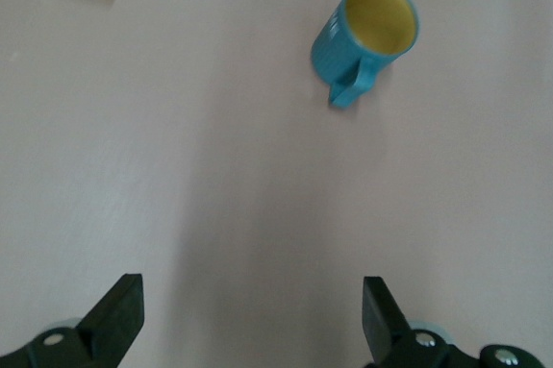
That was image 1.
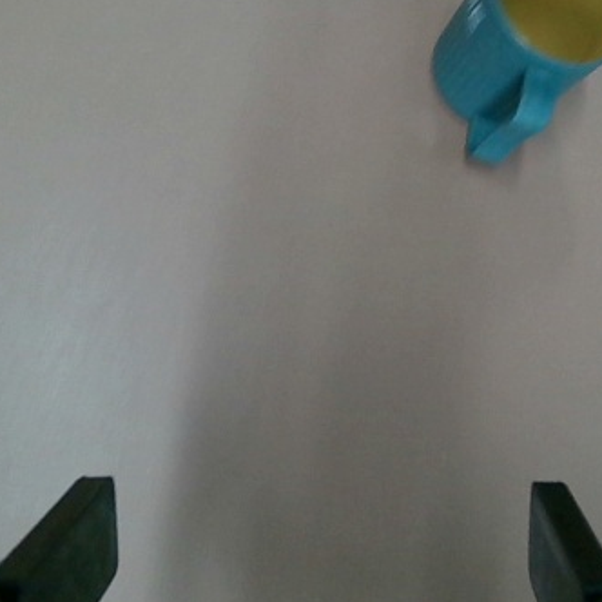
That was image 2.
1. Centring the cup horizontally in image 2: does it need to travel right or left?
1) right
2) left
2)
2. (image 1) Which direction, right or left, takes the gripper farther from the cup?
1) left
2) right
1)
